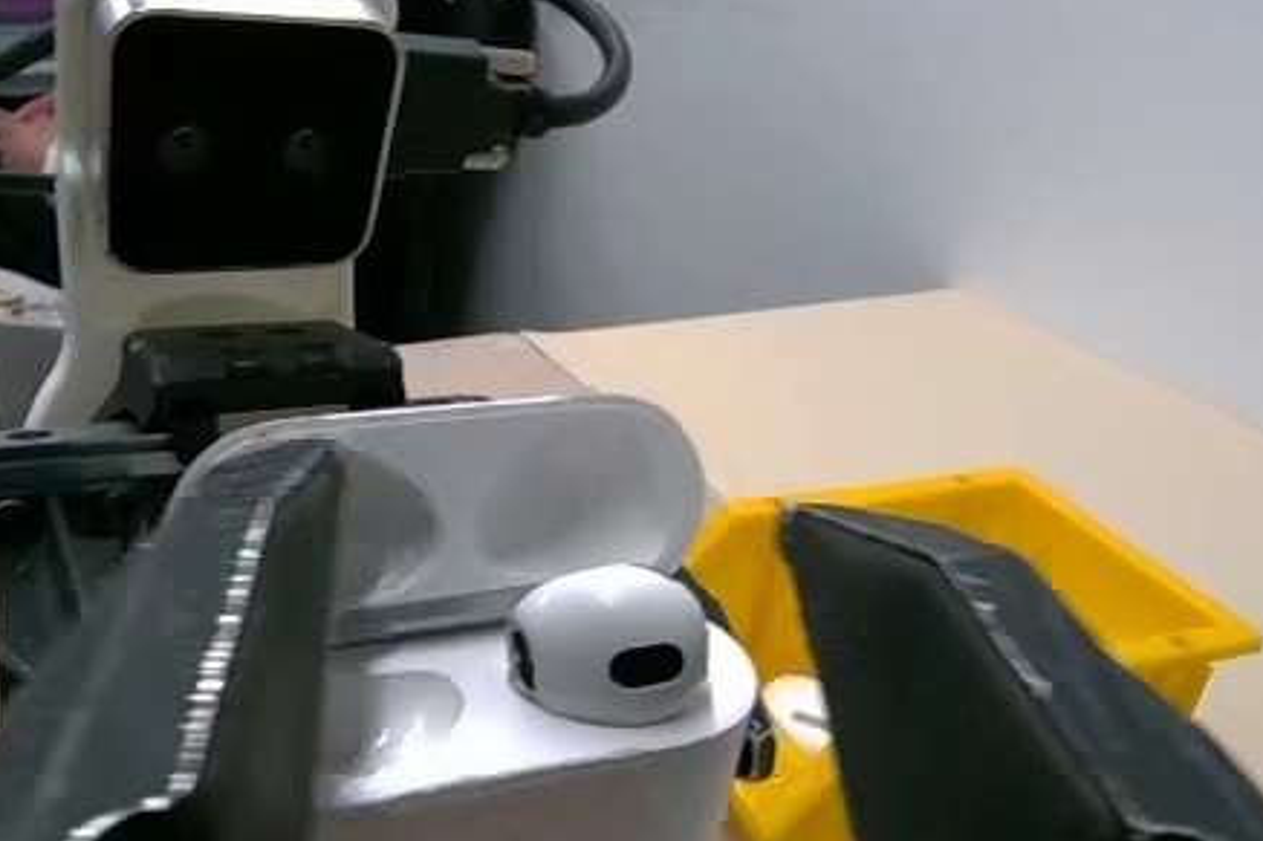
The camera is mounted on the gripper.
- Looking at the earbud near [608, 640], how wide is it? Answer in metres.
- about 0.018 metres
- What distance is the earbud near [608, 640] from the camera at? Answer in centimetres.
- about 10.5 centimetres
